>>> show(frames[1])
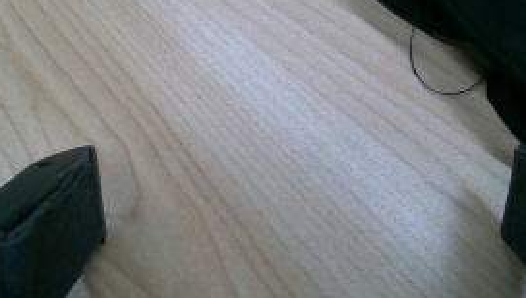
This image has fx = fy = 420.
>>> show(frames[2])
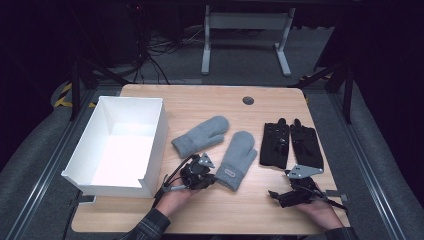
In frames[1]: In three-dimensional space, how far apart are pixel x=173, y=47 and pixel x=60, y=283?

They're about 7.3 cm apart.

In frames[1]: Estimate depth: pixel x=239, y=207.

It's about 10.0 cm away.

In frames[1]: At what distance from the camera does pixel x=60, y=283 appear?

7.0 cm, roughly.

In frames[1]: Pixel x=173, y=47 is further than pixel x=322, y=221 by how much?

About 2.1 cm.

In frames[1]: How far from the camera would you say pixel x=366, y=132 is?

It's 11.0 cm away.

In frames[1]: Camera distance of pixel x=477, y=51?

Roughly 12.1 cm from the viewpoint.

